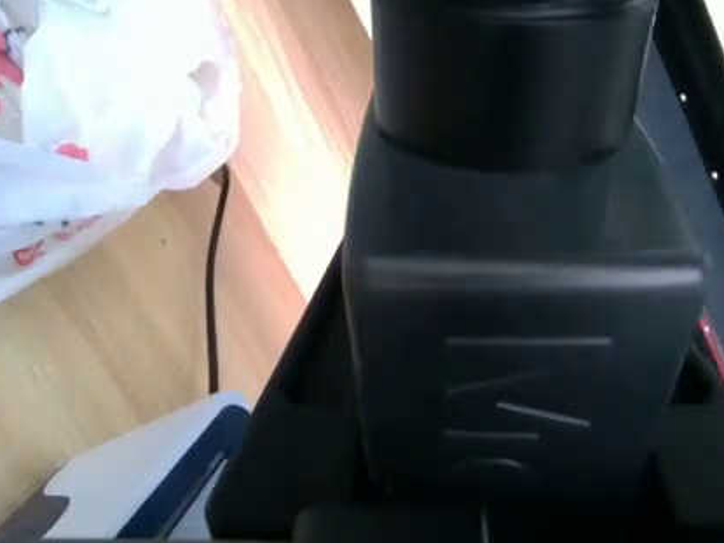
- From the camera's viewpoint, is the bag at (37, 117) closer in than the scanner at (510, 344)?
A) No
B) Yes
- A
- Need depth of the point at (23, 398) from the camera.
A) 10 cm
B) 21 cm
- B
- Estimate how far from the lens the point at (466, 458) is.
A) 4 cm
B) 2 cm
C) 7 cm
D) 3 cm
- C
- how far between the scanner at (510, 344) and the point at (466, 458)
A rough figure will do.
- 2 cm.
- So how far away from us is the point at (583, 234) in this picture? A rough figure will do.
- 6 cm.
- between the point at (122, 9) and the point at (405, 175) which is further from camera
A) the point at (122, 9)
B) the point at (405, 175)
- A
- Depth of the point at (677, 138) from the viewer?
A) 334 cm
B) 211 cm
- B
